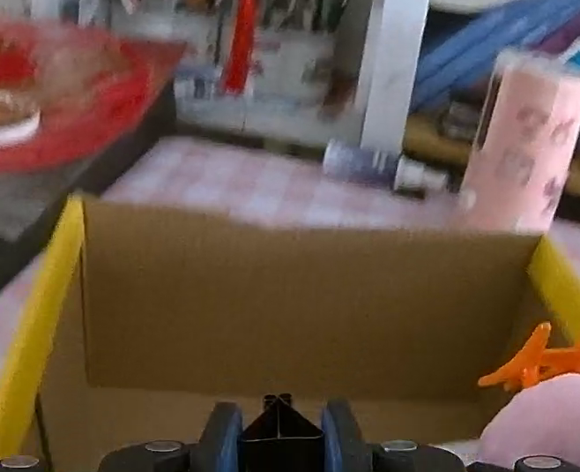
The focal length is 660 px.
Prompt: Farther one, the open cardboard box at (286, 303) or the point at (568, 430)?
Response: open cardboard box

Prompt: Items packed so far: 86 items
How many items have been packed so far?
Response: 86 items.

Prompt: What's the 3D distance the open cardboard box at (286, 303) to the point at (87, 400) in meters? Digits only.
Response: 0.122

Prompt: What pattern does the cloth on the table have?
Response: A pale checked pattern.

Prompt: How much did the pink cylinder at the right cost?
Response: The photo can't show its price.

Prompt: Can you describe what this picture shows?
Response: A view into an open cardboard box with yellow edges, with a pink rounded object and an orange piece at the right, and a blurry table with a pink cylinder behind it.

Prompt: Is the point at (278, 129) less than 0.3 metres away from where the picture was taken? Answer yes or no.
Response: No

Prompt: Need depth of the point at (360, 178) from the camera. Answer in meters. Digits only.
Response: 0.624

